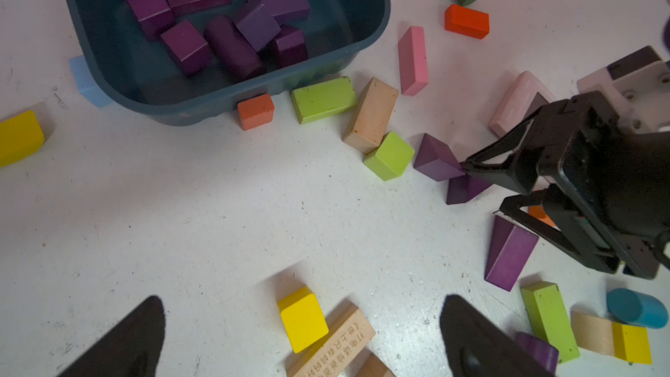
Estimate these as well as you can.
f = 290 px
If this image were shown on a transparent display and viewed from its back, is the green block seen at (548, 318) to the left or right of the green cube seen at (387, 160)?
=> left
The arm sets a ruler down so it separates the green block seen at (548, 318) from the yellow cube seen at (302, 314). Which side of the ruler is the yellow cube seen at (302, 314) on in the image, right or left?
=> left
If the items were listed from top to bottom as they appear in the image, would the green cube seen at (387, 160) come after the green block seen at (548, 318)?
=> no
